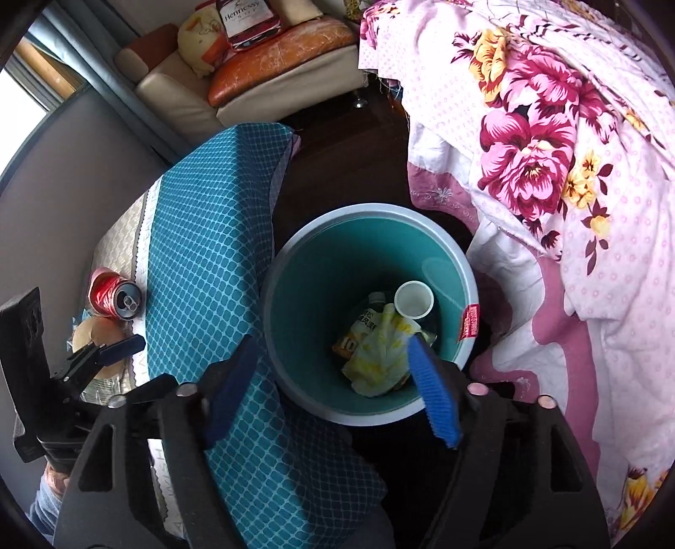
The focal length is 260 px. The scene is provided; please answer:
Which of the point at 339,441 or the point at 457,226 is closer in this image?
the point at 339,441

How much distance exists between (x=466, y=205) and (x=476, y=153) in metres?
0.218

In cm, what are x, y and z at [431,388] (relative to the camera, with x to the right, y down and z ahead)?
(3.6, 4.2, 8.2)

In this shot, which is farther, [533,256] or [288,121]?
[288,121]

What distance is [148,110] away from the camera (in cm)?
67.5

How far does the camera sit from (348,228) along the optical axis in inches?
12.11

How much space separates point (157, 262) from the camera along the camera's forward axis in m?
0.313

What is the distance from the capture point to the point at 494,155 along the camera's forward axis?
0.202 metres

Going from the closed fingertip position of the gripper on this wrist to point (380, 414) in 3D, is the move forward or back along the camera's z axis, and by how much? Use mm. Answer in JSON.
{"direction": "forward", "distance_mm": 78}

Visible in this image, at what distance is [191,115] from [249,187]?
86.0 centimetres

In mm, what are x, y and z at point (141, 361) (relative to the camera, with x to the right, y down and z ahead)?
(-254, 118, 258)

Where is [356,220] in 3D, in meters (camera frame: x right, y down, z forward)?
(0.027, -0.061, 0.296)

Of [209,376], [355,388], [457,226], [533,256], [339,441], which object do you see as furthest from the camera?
[457,226]

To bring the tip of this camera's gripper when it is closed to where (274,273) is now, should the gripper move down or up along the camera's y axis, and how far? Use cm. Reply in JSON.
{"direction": "up", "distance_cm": 3.5}

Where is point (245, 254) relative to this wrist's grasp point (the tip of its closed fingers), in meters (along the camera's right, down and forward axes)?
(-0.092, -0.055, 0.129)

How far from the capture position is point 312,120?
1.105m

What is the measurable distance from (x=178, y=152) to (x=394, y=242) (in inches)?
42.47

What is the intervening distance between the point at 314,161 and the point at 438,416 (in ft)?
3.536

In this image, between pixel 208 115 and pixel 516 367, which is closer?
pixel 516 367

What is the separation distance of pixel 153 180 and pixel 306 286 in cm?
104.6

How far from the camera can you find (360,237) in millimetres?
320

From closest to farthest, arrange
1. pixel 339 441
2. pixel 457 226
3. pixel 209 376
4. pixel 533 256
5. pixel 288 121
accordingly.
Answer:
1. pixel 209 376
2. pixel 533 256
3. pixel 339 441
4. pixel 457 226
5. pixel 288 121

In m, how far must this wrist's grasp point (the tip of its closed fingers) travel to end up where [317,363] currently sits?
0.228

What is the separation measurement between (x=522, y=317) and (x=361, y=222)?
0.253 meters

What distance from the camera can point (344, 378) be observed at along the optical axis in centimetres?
35.9

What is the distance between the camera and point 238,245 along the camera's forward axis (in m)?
0.261

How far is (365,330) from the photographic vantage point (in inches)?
15.15
